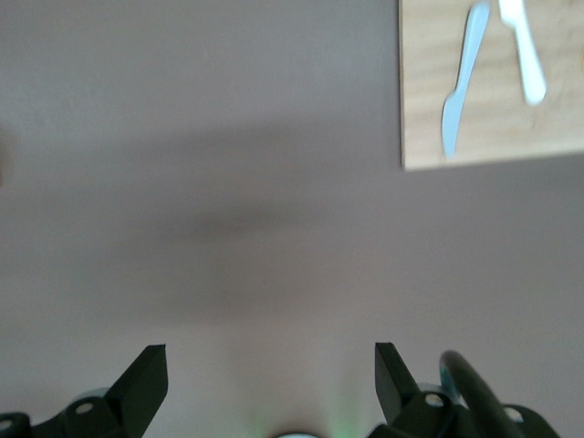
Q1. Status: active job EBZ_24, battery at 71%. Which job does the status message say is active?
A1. The active job is EBZ_24.

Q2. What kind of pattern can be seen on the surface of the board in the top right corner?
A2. The board has a pale wood-grain pattern.

Q3. At what distance from the camera does the point at (x=272, y=366) appear in inches? No need to be exact. Just the number.
A3. 24

Q4. Estimate the camera's range to the surface at (x=485, y=359). I need it in inches. No need to be exact. Just the number.
A4. 23

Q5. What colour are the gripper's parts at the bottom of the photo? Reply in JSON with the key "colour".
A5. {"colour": "black"}

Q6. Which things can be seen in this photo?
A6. In view are two plastic-looking knives or similar utensils, a light wooden board, a plain grey surface and the black gripper parts at the bottom edge.

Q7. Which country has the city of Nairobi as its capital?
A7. Nairobi is the capital of Kenya.

